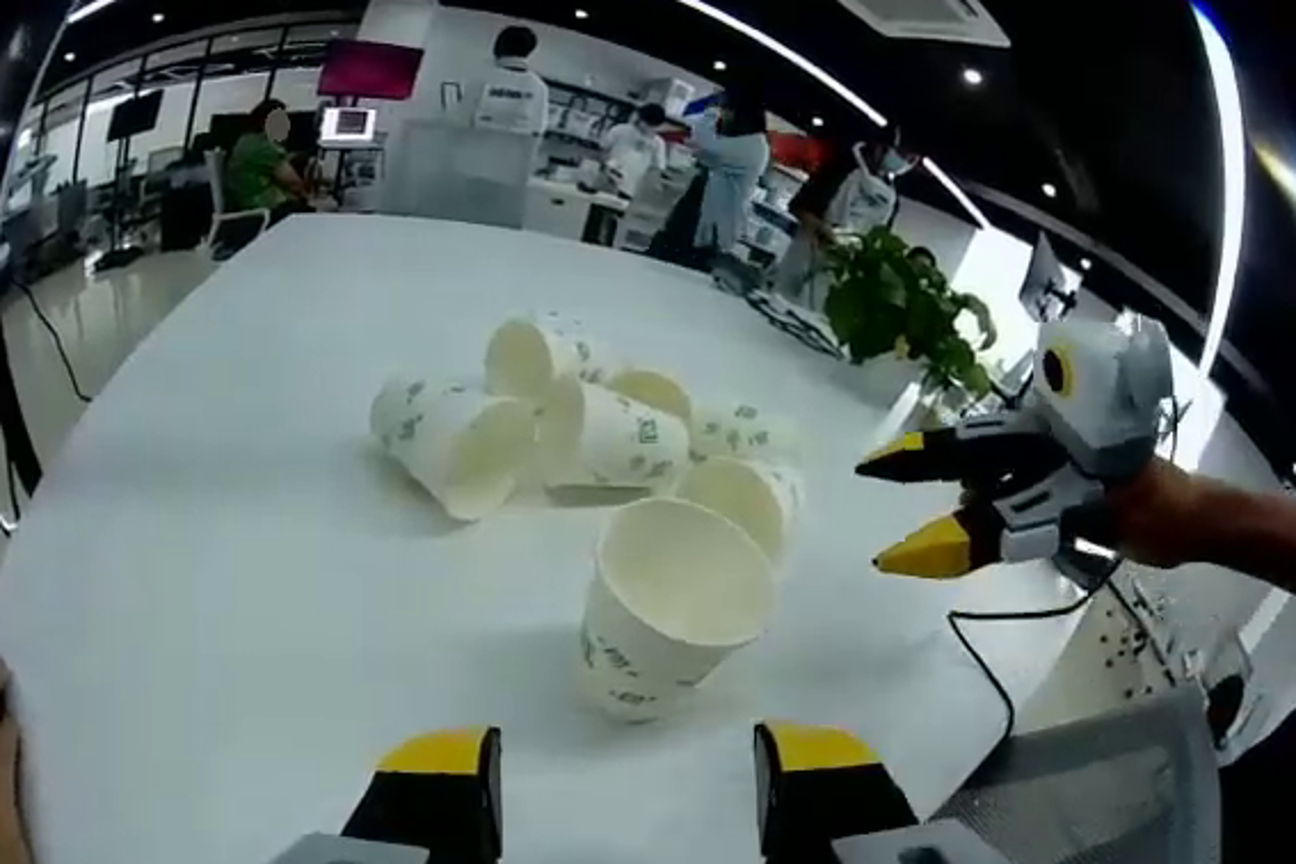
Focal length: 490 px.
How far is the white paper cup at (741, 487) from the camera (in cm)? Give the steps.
Real span: about 6.5 cm
Opposite edges: (704, 463), (794, 522)
Span in the image = sqrt((794 - 704)^2 + (522 - 463)^2) = 108 px
Depth = focal length * real span / span in the image = 490 * 6.5 / 108 = 29.5 cm
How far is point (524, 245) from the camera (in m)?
0.854
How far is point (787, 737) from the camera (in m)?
0.093
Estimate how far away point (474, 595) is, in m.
0.236
